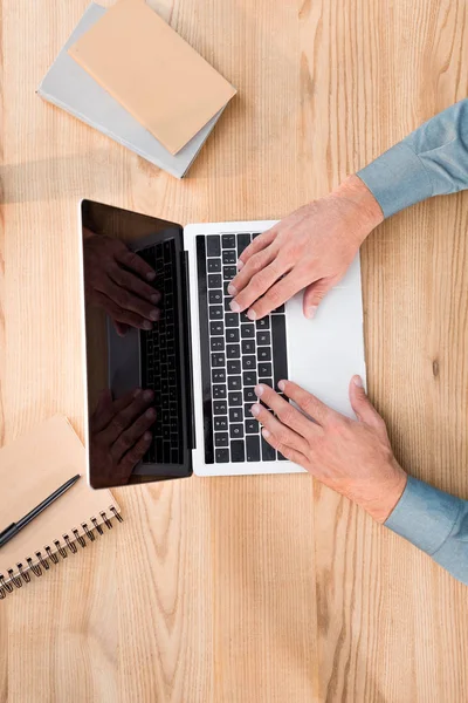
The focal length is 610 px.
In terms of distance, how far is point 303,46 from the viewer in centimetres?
101

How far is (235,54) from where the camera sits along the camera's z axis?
1.01m

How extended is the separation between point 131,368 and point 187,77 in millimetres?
474

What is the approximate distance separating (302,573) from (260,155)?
0.67m

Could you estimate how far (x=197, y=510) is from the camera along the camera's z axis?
967 mm

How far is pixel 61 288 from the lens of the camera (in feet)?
3.30

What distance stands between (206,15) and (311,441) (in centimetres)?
71

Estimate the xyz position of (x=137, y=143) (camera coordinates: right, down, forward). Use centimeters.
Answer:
(-15, -33, 97)

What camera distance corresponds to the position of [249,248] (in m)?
0.95

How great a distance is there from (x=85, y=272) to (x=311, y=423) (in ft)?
1.32

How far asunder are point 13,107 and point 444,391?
839 mm

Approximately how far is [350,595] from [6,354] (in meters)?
0.67

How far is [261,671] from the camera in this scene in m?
0.95

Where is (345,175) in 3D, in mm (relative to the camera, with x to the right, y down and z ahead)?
(182, -286, 998)

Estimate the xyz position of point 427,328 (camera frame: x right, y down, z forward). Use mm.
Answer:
(308, -36, 978)

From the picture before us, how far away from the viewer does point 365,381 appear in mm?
963

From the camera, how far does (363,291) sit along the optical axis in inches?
38.7

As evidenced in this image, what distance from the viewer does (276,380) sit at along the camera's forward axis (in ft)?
3.13
